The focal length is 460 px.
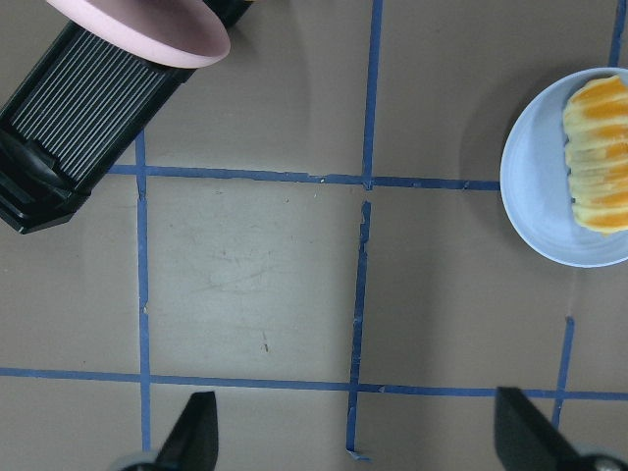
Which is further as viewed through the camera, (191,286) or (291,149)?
(191,286)

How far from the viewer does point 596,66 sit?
46.3 cm

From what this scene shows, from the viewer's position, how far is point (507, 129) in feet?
1.57

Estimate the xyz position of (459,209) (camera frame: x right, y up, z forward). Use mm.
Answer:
(149, 27, 496)

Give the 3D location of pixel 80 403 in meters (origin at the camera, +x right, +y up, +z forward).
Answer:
(-0.287, -0.202, 0.546)

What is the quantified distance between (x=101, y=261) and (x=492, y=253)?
0.43 metres

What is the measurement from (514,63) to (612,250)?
0.22 metres

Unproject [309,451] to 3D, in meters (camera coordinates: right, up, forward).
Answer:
(-0.015, -0.265, 0.557)

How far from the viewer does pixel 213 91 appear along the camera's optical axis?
46.8 centimetres

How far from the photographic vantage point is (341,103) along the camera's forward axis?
0.47 metres

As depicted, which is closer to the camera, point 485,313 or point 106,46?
point 106,46

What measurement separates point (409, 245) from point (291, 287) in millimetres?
139

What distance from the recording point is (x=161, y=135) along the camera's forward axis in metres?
0.48

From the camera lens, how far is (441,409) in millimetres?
545

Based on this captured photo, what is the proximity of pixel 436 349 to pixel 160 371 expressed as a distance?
12.65 inches

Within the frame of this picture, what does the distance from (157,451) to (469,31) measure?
592mm

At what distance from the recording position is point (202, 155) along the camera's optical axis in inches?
19.02

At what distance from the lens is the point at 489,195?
19.39 inches

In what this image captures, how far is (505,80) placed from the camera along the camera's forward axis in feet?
1.53

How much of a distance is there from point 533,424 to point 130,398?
1.746ft

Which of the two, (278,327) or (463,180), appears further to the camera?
(278,327)
